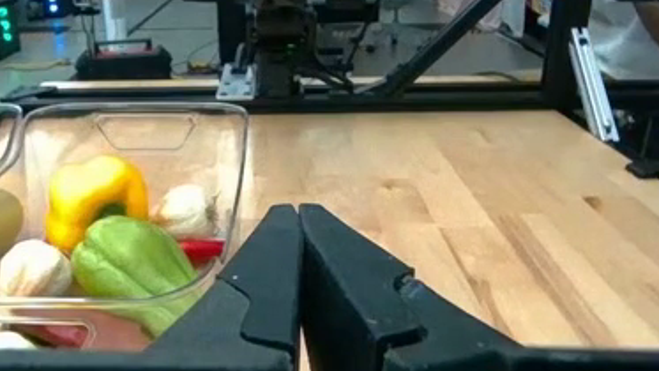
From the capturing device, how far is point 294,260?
0.275ft

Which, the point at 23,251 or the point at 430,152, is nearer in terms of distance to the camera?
the point at 23,251

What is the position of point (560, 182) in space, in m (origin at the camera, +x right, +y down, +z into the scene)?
(0.221, -0.004, 0.592)

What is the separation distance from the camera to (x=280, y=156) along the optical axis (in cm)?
63.1

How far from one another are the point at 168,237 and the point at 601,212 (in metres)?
0.38

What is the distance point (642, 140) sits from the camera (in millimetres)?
828

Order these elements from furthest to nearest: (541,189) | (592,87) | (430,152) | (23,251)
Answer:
(592,87)
(430,152)
(541,189)
(23,251)

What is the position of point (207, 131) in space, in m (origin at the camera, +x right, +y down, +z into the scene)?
(-0.099, -0.044, 0.454)

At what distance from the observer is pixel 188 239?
428mm

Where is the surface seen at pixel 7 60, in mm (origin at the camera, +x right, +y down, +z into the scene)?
(-2600, -1003, 4255)

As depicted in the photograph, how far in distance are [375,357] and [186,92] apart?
80.7 centimetres

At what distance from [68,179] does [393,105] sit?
51.2 centimetres

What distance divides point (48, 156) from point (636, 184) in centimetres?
54.2

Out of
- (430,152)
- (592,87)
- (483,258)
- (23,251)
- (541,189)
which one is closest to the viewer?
(23,251)

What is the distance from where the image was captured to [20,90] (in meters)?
0.81

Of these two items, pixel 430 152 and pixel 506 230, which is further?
pixel 430 152

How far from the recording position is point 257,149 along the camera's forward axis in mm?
651

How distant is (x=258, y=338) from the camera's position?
0.06 metres

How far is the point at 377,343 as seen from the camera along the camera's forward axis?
0.06 meters

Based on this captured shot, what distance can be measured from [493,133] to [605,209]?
0.22 meters

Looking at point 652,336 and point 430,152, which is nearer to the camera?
point 652,336

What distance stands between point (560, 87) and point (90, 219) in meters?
0.67

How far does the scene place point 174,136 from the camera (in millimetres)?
456
